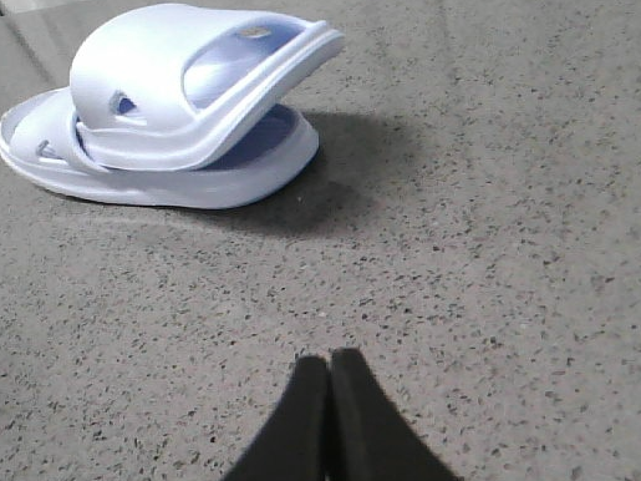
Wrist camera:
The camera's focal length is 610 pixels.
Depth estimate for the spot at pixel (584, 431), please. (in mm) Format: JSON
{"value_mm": 180}

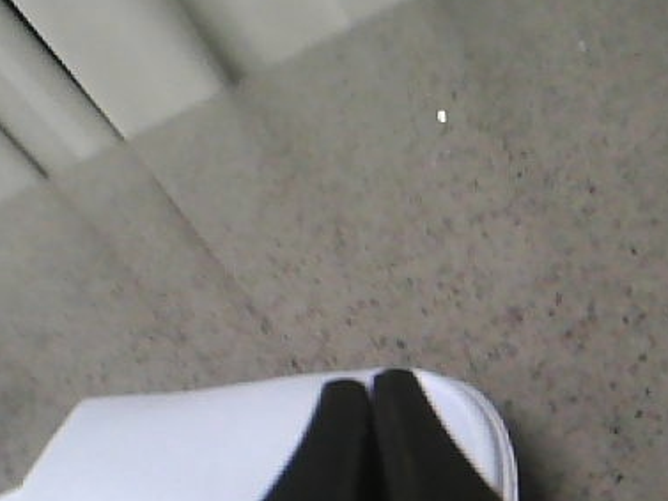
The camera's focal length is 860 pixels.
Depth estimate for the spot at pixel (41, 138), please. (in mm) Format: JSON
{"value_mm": 687}

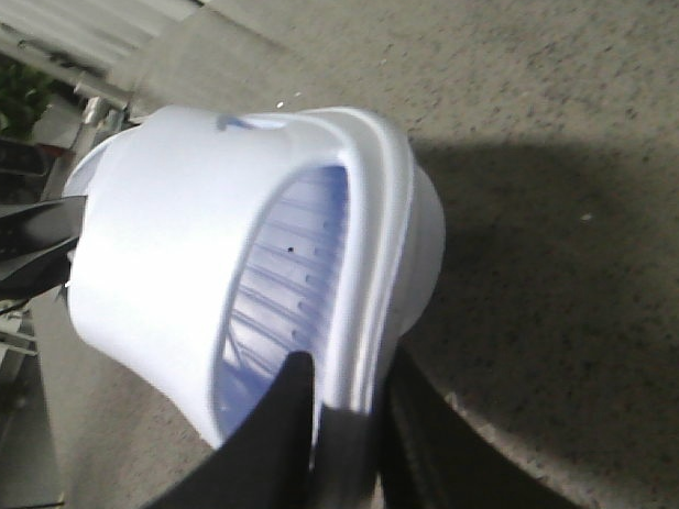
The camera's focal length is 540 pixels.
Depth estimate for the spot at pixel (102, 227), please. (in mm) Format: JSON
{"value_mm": 193}

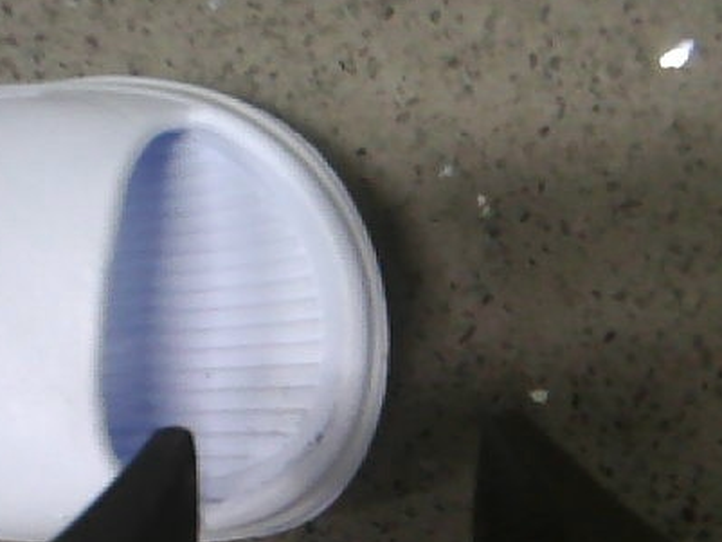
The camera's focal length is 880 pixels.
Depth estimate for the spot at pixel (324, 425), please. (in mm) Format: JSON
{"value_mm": 157}

